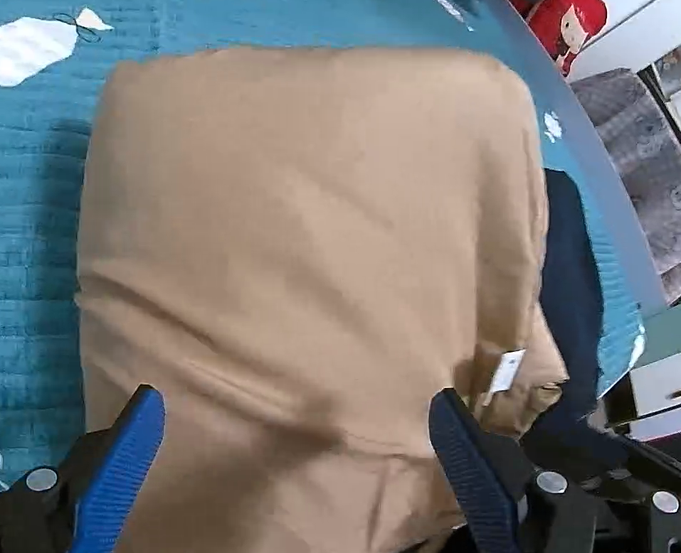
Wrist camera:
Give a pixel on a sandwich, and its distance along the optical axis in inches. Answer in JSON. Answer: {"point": null, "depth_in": null}
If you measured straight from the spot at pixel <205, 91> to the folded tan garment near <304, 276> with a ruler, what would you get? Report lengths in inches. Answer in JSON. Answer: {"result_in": 3.2}
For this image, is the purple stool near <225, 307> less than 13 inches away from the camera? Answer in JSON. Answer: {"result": null}
